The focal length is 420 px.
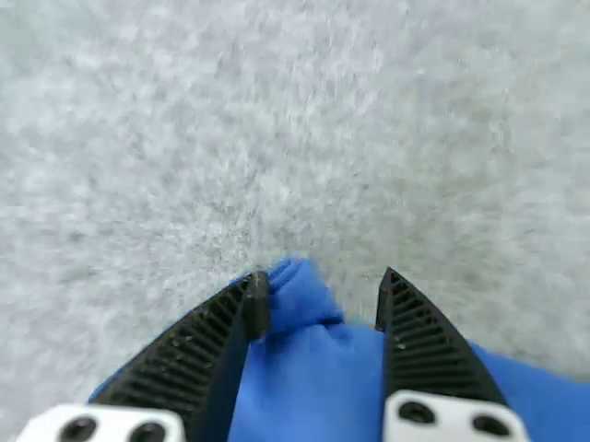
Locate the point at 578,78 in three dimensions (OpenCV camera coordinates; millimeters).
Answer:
(125, -58, 178)

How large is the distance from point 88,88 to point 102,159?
0.091 ft

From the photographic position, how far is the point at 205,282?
0.503ft

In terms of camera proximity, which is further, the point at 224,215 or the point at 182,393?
the point at 224,215

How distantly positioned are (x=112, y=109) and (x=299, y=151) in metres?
0.072

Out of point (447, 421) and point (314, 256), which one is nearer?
point (447, 421)

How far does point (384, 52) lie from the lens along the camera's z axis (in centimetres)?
17.4

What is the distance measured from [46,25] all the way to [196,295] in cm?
11.6

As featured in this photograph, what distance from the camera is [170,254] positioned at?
15.4cm

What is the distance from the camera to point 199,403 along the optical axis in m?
0.080

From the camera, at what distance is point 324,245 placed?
0.159 metres

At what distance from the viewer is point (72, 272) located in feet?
0.490

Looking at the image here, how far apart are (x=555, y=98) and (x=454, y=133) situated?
45 millimetres

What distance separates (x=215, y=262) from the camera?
15.5 cm

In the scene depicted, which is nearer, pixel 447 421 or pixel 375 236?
pixel 447 421

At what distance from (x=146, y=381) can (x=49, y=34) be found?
0.139 meters

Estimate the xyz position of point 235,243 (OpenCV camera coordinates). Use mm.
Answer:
(-18, 10, 157)

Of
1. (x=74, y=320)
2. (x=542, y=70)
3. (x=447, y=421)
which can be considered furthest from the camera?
(x=542, y=70)

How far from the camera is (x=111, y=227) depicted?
0.501ft

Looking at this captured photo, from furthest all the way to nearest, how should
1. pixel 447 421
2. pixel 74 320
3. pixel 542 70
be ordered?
pixel 542 70
pixel 74 320
pixel 447 421

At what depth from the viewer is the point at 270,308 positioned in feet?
0.443

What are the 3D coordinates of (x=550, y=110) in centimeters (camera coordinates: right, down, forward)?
(11.0, -4.3, 17.4)

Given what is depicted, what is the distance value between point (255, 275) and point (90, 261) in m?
0.063
